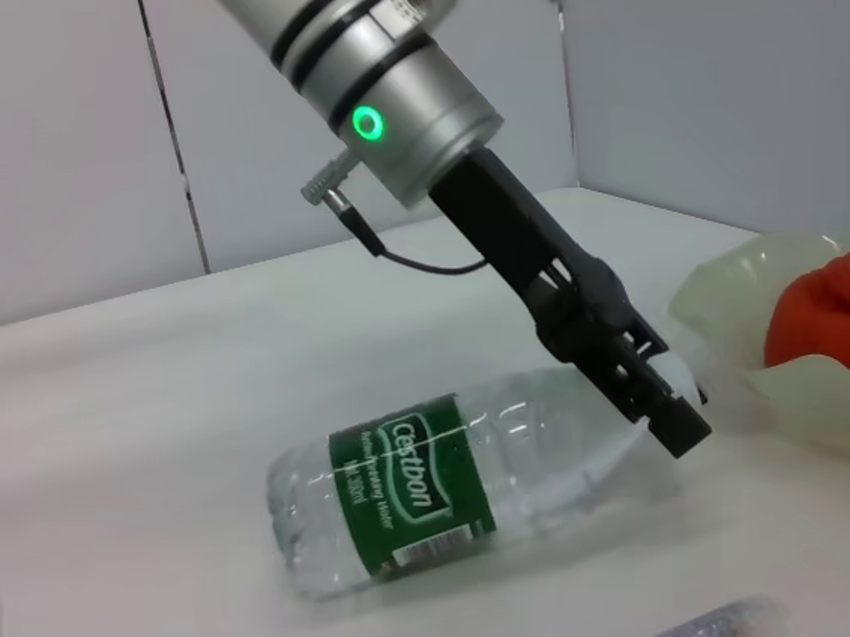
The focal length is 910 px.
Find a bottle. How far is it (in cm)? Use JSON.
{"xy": [491, 463], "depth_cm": 36.2}
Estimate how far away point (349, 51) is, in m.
0.344
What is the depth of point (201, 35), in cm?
79.2
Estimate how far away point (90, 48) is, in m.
0.759
